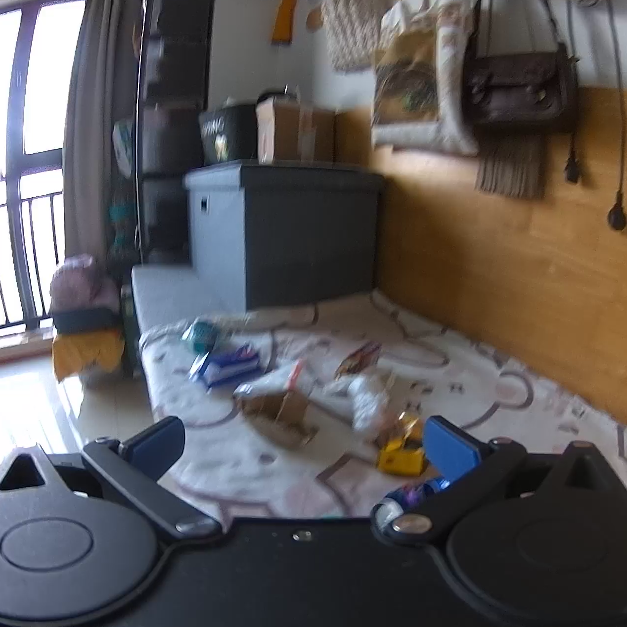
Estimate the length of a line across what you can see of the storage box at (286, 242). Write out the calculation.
Actual size ≈ 31.9 cm
Edges: (285, 164), (288, 306)
Size in pixels = sqrt((288 - 285)^2 + (306 - 164)^2) = 142 px
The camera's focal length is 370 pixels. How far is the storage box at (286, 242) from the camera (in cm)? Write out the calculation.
Depth = focal length * actual size / size in pixels = 370 * 31.9 / 142 = 83.1 cm
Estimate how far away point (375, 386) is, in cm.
50.6
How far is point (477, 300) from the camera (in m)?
0.69
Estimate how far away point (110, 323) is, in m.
1.43
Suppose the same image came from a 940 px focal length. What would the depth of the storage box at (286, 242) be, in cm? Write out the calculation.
Depth = focal length * actual size / size in pixels = 940 * 31.9 / 142 = 211.2 cm
